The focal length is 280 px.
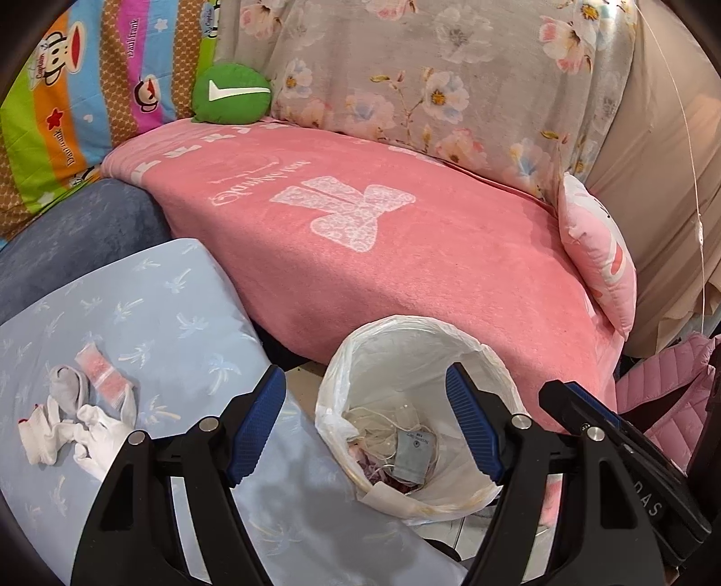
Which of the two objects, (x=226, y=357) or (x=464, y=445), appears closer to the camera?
(x=226, y=357)

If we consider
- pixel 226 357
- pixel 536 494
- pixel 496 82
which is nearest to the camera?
pixel 536 494

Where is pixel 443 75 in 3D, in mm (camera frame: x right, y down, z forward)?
(236, -677, 632)

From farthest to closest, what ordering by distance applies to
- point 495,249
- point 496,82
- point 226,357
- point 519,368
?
point 496,82
point 495,249
point 519,368
point 226,357

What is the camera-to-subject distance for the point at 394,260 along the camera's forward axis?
0.409 m

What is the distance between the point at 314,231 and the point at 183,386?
0.933 feet

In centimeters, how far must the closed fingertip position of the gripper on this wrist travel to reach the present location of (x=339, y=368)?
16.1

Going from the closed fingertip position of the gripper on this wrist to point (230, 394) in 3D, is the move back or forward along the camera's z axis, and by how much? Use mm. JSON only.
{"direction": "forward", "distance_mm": 125}

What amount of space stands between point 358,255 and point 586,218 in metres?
0.527

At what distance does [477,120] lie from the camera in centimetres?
69.1

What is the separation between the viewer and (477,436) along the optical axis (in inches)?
3.21

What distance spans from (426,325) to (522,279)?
23.3cm

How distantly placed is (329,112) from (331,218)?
73.0 cm

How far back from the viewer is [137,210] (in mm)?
505

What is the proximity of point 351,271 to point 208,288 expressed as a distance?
0.684 ft

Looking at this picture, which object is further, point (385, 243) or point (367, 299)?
point (385, 243)

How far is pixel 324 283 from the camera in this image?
1.321 feet

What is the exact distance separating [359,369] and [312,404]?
0.571 ft

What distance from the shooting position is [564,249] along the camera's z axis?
55.7 centimetres

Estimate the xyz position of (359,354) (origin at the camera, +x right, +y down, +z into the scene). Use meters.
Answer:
(-0.009, 0.076, 0.346)

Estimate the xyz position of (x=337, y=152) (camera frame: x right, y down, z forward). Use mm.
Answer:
(-84, -408, 720)

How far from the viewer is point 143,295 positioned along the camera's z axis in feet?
1.010

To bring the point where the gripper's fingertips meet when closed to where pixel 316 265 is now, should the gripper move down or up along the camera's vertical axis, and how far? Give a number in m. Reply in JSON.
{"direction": "up", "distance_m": 0.077}

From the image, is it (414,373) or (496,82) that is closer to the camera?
(414,373)

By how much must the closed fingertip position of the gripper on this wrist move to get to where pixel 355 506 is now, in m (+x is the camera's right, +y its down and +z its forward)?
(-0.010, 0.158, 0.069)

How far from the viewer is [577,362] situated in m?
0.338

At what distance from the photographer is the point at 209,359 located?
0.907 ft
